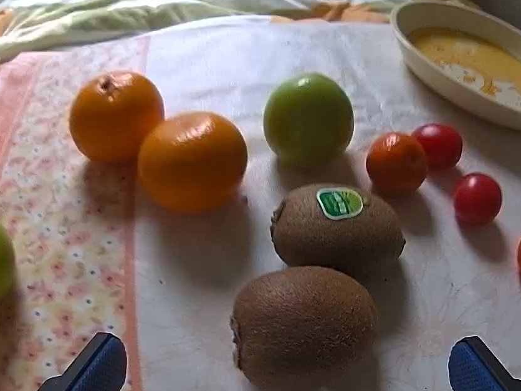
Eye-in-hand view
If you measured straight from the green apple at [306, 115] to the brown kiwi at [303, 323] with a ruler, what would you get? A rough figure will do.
Approximately 5 inches.
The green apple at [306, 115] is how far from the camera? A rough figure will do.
Approximately 8 inches.
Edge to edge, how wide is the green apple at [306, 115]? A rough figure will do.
Approximately 2 inches.
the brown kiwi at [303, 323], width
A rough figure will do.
Approximately 2 inches.
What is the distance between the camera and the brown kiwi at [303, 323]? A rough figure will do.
Approximately 5 inches.
